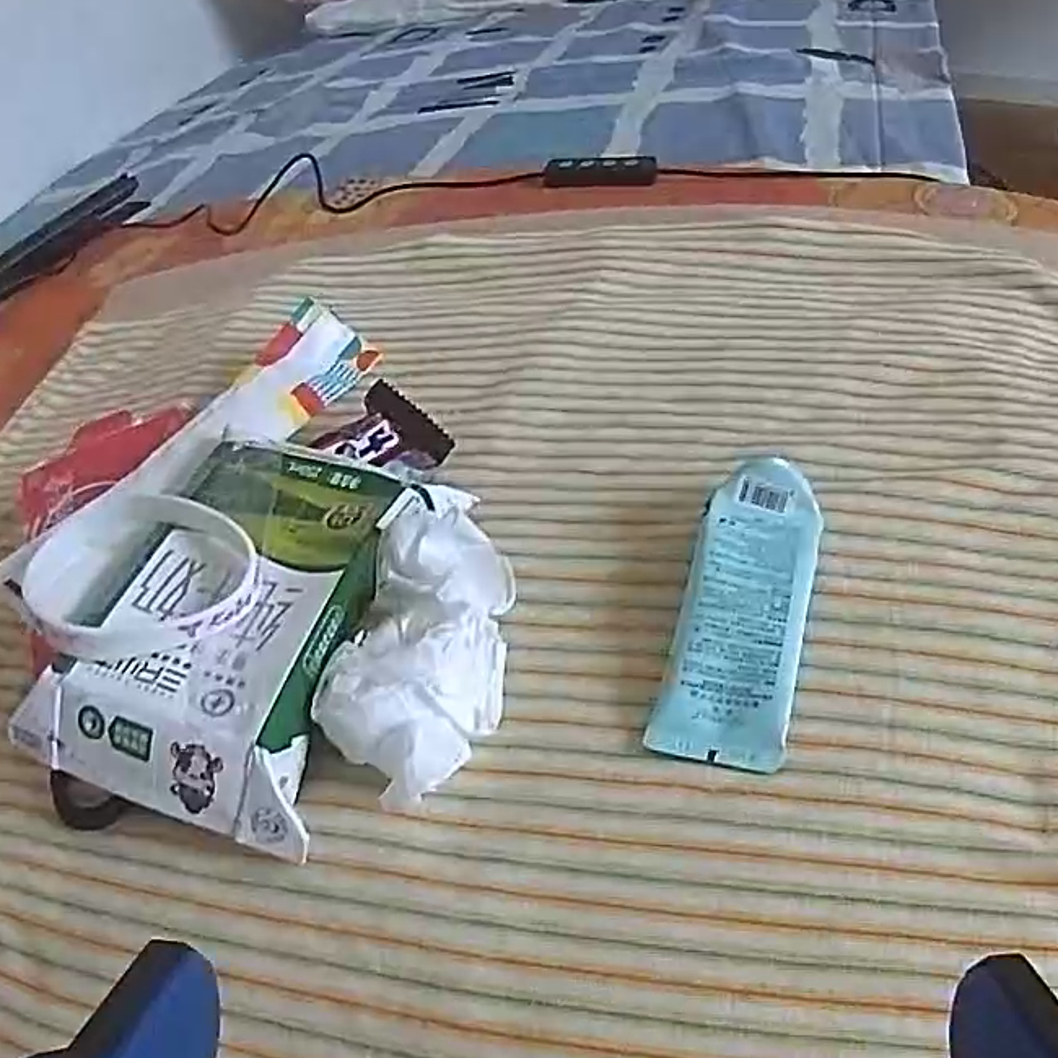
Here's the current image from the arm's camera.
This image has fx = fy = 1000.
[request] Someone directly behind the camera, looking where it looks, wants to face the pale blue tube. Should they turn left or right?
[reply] Right.
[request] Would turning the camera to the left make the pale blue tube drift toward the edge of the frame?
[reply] Yes.
